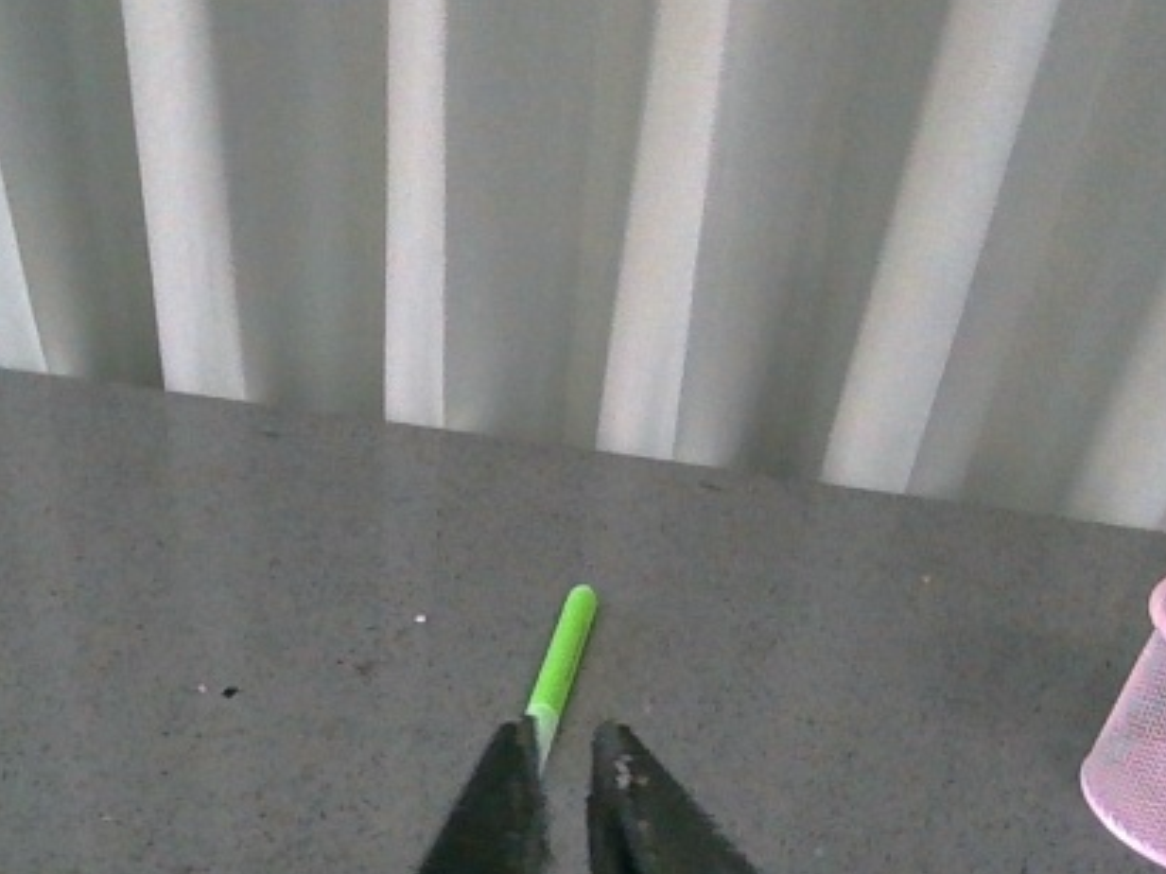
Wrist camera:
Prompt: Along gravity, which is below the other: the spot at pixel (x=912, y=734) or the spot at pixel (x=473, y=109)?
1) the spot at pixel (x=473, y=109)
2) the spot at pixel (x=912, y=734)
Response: 2) the spot at pixel (x=912, y=734)

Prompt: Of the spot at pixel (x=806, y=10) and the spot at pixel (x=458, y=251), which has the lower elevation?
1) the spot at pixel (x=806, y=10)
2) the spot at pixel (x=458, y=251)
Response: 2) the spot at pixel (x=458, y=251)

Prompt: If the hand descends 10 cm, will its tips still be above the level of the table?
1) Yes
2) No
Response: 1) Yes

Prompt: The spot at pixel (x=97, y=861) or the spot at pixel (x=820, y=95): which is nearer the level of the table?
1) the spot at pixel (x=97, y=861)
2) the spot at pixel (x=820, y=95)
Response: 1) the spot at pixel (x=97, y=861)

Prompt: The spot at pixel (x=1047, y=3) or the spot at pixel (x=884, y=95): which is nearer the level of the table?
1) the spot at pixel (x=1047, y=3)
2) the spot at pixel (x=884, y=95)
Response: 2) the spot at pixel (x=884, y=95)

